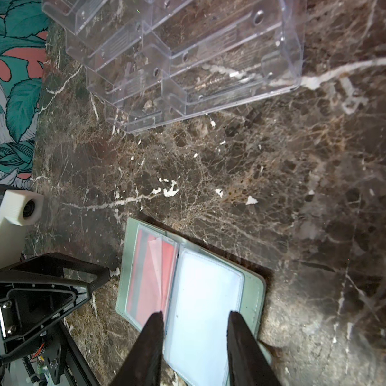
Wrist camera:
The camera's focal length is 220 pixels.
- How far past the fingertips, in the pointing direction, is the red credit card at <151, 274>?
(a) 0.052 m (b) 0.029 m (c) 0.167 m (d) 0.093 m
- (d) 0.093 m
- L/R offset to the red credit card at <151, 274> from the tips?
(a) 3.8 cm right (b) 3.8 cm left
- (b) 3.8 cm left
